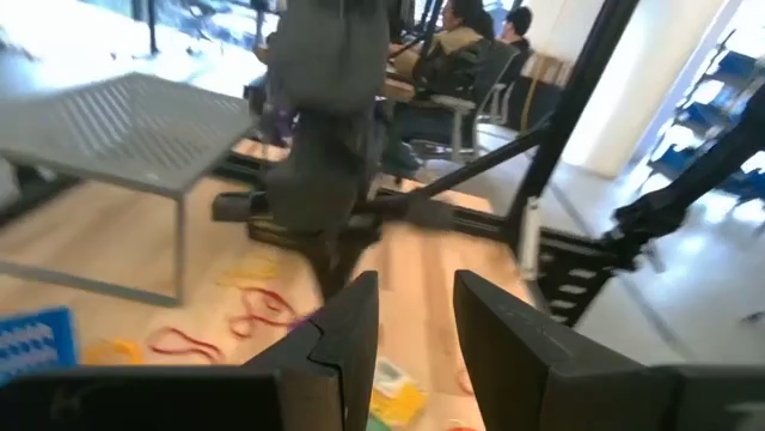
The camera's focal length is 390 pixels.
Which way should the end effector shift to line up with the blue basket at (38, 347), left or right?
Left
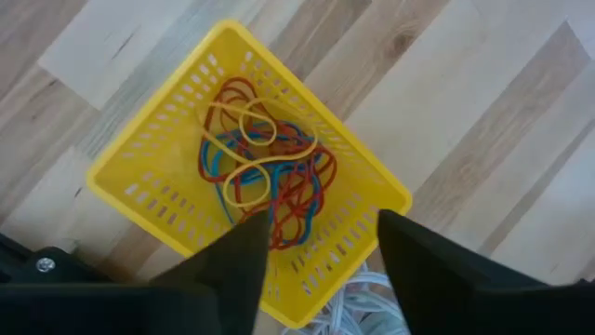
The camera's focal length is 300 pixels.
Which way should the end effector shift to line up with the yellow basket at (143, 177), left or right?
Left
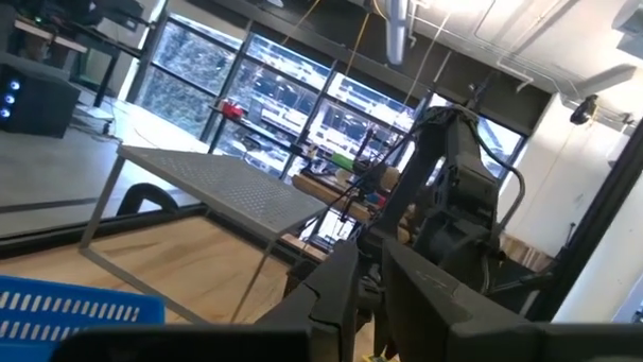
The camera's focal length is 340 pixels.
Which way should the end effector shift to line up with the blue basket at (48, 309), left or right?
Left
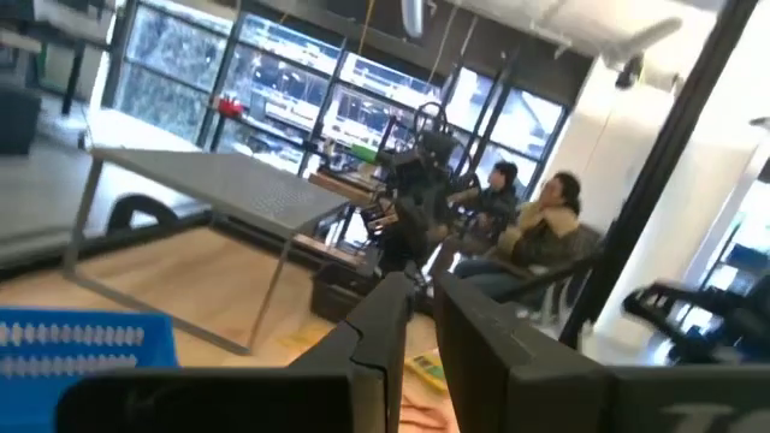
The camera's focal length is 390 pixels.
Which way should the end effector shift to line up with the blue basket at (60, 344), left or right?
Left
